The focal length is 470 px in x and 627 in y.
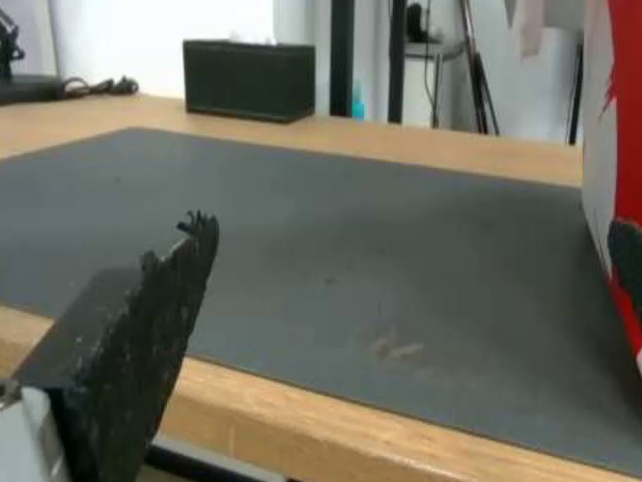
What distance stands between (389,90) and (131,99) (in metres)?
0.849

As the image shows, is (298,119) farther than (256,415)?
Yes

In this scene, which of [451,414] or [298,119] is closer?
[451,414]

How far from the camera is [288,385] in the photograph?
262mm

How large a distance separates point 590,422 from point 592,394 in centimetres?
2.1

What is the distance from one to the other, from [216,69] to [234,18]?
15.2 cm

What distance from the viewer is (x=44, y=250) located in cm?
40.0

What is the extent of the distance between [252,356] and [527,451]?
154mm

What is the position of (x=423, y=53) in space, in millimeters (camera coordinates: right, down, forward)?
(439, -599, 1954)

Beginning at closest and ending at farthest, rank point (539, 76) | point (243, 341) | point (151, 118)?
1. point (243, 341)
2. point (151, 118)
3. point (539, 76)

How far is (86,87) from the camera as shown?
3.248 feet

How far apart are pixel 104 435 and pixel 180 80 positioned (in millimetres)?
1023

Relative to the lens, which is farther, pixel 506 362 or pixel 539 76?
pixel 539 76

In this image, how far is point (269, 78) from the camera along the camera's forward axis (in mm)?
809

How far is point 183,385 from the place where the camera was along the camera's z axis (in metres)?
0.266

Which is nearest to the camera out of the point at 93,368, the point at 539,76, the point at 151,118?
the point at 93,368

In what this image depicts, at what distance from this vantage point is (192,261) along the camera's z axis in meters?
0.114

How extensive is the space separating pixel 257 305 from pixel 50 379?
0.813ft

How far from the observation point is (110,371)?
0.082 metres

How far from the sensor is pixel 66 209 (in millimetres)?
476

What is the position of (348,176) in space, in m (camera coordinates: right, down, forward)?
(0.034, -0.058, 0.560)

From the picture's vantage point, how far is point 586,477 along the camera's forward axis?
0.206m

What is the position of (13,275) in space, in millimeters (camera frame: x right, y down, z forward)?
(-218, 18, 365)
